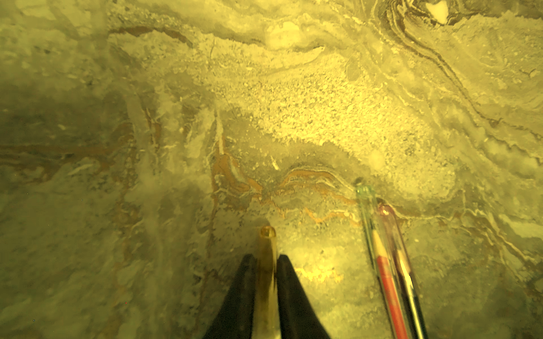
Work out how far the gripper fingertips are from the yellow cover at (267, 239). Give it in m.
Something like 0.014 m.

